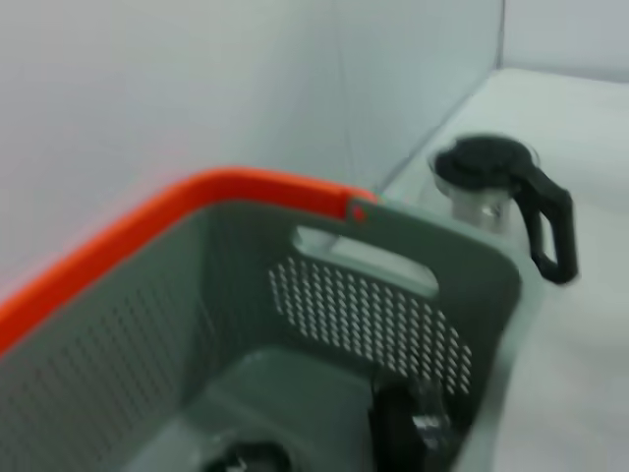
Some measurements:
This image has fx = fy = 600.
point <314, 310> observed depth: 18.6 inches
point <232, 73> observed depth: 17.3 inches
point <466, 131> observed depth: 30.7 inches
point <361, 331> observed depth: 18.1 inches
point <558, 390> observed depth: 18.7 inches
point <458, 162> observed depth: 20.4 inches
